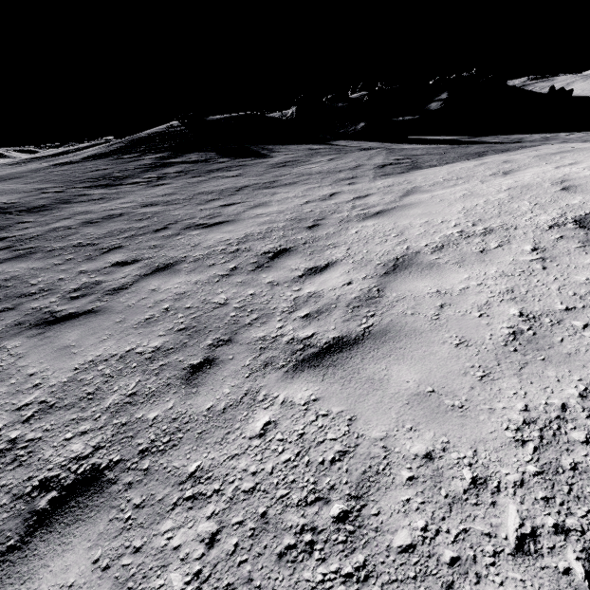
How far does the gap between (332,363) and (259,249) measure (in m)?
3.39

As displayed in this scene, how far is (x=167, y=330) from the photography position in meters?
3.83

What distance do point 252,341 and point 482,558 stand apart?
2.49m

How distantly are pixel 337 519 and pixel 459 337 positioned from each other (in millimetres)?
1752

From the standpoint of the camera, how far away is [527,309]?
107 inches

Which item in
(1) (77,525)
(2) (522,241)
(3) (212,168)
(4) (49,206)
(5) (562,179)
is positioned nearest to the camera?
(1) (77,525)

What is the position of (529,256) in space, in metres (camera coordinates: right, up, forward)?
(2.62, 0.43, 3.40)

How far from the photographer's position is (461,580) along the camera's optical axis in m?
1.41

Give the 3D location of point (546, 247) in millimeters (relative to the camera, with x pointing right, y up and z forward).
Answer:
(2863, 547, 3465)

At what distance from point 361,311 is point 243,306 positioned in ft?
5.21

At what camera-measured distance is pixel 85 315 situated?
4463 mm

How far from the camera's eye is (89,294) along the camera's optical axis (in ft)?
16.7

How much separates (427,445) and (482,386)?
0.63 metres

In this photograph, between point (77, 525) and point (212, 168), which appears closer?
point (77, 525)

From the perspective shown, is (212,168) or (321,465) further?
(212,168)

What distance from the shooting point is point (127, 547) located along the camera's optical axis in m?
1.88

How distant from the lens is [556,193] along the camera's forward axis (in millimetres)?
4643

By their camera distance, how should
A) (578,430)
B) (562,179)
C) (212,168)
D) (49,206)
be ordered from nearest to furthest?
(578,430), (562,179), (49,206), (212,168)

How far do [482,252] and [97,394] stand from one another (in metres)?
4.60

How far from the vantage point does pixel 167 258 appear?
19.8 ft

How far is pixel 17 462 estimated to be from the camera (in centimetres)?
250

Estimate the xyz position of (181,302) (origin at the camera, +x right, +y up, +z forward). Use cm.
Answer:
(-164, -10, 439)

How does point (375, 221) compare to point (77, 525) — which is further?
point (375, 221)
